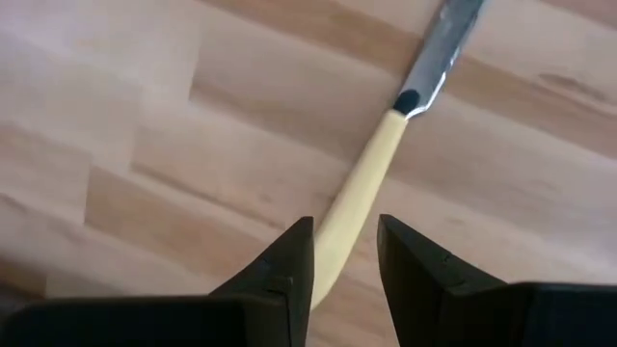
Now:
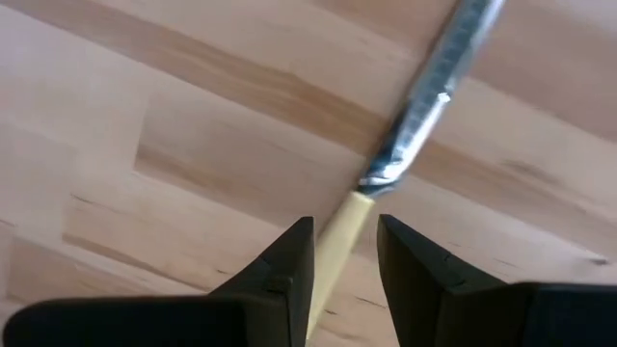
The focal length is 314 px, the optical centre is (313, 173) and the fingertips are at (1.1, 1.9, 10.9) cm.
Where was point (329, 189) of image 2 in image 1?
[366, 110]
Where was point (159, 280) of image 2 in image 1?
[212, 207]
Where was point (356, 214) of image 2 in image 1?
[391, 135]
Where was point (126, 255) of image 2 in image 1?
[184, 184]
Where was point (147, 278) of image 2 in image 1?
[202, 205]
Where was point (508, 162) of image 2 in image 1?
[547, 76]
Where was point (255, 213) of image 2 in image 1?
[299, 138]
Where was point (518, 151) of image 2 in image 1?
[558, 64]
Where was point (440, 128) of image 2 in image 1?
[473, 44]
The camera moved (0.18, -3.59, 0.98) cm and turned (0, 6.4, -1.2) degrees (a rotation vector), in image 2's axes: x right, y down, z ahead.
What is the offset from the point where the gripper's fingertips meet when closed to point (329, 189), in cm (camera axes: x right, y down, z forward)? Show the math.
In image 1: (366, 110)
Lens distortion: small
Corrected for the turn = (366, 110) rotated by (0, -6.4, 1.2) degrees = (332, 112)
Shift in y = 112 - 189 = -77 px
Pixels from centre = 112 - 173 = -61 px
Depth = (focal length * move down - pixels from centre * move ahead) / shift = (314 * (-3.59) - (-61) * 0.98) / (-77) = (-1127.26 - (-59.78)) / (-77) = -1067.48 / (-77) = 13.9 cm
Right of the camera = (x - centre x) * depth / focal length = (329 - 313) * 13.9 / 314 = 0.7 cm
Down from the camera = (y - centre y) * depth / focal length = (189 - 173) * 13.9 / 314 = 0.7 cm
From the fingertips = (right, down, depth) - fingertips = (0.7, 0.7, 13.9) - (1.1, 1.9, 10.9) = (-0.4, -1.2, 3.0) cm
Between the fingers? no
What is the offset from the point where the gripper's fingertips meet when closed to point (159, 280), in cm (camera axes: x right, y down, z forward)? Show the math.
In image 1: (212, 207)
Lens distortion: small
Corrected for the turn = (212, 207) rotated by (0, -6.4, 1.2) degrees = (171, 206)
Shift in y = 206 - 280 = -74 px
Pixels from centre = 206 - 173 = 33 px
Depth = (focal length * move down - pixels from centre * move ahead) / shift = (314 * (-3.59) - 33 * 0.98) / (-74) = (-1127.26 - 32.34) / (-74) = -1159.6 / (-74) = 15.7 cm
Right of the camera = (x - centre x) * depth / focal length = (159 - 313) * 15.7 / 314 = -7.7 cm
Down from the camera = (y - centre y) * depth / focal length = (280 - 173) * 15.7 / 314 = 5.3 cm
From the fingertips = (right, down, depth) - fingertips = (-7.7, 5.3, 15.7) - (1.1, 1.9, 10.9) = (-8.8, 3.4, 4.8) cm
Between the fingers? no
